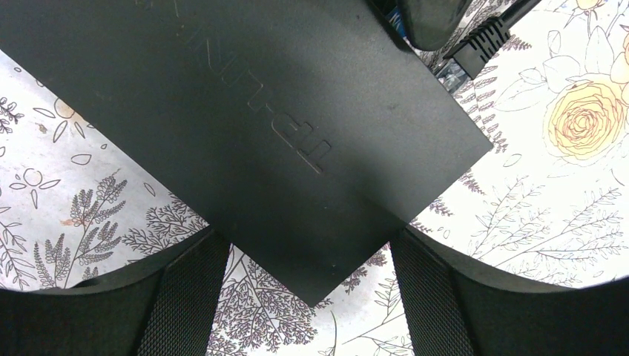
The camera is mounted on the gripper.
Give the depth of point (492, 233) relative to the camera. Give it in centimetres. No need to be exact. 16 cm
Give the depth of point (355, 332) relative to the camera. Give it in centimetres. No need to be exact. 17 cm
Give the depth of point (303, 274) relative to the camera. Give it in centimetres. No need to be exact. 13 cm
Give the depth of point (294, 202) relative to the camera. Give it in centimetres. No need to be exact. 12 cm
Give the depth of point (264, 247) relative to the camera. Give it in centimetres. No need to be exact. 13 cm
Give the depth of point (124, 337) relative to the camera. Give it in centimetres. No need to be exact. 7 cm
